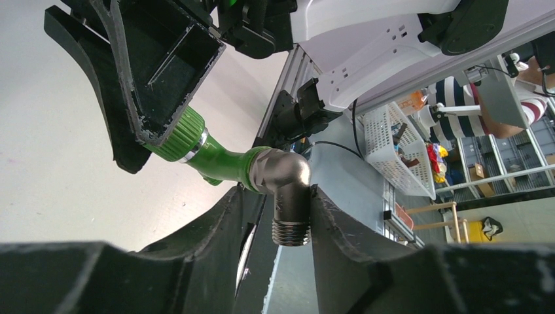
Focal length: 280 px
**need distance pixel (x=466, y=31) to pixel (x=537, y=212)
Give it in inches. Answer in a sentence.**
The vector from pixel (x=466, y=31) to pixel (x=537, y=212) has a length of 168.5 inches.

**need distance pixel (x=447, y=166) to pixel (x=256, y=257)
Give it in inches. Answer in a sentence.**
The vector from pixel (x=447, y=166) to pixel (x=256, y=257) has a length of 164.8 inches.

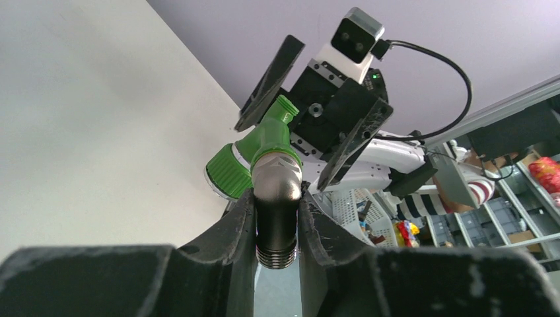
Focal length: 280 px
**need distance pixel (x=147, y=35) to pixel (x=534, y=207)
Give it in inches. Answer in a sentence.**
The vector from pixel (x=147, y=35) to pixel (x=534, y=207) has a length of 177.8 inches.

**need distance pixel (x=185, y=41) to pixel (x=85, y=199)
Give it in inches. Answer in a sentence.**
The vector from pixel (x=185, y=41) to pixel (x=85, y=199) has a length of 21.6 inches.

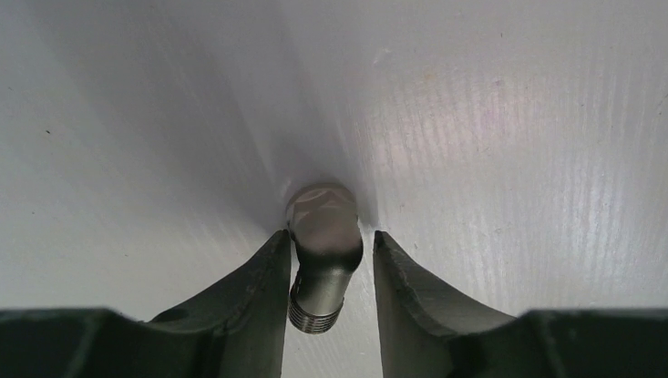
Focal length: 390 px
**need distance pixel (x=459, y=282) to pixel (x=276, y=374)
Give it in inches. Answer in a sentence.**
The vector from pixel (x=459, y=282) to pixel (x=276, y=374) has a length of 4.0 inches.

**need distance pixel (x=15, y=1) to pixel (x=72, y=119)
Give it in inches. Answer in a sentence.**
The vector from pixel (x=15, y=1) to pixel (x=72, y=119) has a length of 1.3 inches.

